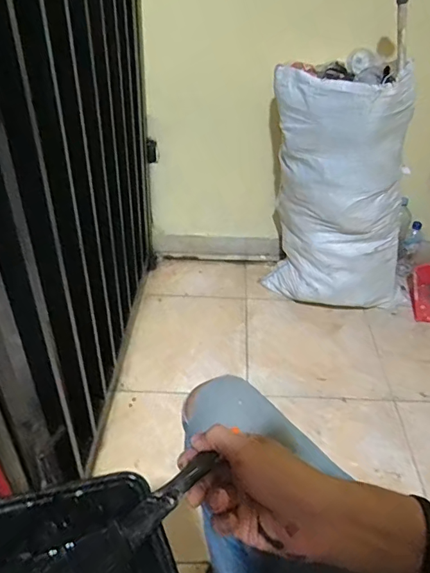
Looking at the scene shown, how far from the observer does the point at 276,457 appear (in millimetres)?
377

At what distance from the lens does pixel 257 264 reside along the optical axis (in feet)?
5.734

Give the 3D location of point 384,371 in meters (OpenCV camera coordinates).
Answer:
(0.500, 0.250, 1.319)

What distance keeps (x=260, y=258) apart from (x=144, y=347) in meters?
0.613

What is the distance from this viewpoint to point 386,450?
44.87 inches

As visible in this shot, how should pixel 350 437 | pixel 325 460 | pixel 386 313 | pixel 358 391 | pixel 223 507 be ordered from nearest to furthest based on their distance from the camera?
pixel 223 507 → pixel 325 460 → pixel 350 437 → pixel 358 391 → pixel 386 313

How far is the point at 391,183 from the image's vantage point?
4.045 ft

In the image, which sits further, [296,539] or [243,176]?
[243,176]

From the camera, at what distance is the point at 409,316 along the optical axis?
4.981 ft

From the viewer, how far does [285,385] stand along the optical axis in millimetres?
1322

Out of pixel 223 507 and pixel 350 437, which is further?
pixel 350 437

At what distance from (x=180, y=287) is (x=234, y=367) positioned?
1.309 ft

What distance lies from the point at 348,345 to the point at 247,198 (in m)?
0.650

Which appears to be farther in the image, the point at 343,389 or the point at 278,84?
the point at 343,389

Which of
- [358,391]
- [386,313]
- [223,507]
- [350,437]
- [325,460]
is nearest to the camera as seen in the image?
[223,507]

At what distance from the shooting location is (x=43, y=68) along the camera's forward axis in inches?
24.91

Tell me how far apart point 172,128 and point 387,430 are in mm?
1192

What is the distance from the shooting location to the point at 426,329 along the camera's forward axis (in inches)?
57.99

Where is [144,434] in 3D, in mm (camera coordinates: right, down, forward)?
(-176, 372, 1199)

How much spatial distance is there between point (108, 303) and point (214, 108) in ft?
2.858

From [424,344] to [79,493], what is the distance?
130.1 cm

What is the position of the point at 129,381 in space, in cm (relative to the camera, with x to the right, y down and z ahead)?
(-22.7, 25.4, 126.9)

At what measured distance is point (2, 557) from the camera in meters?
0.381
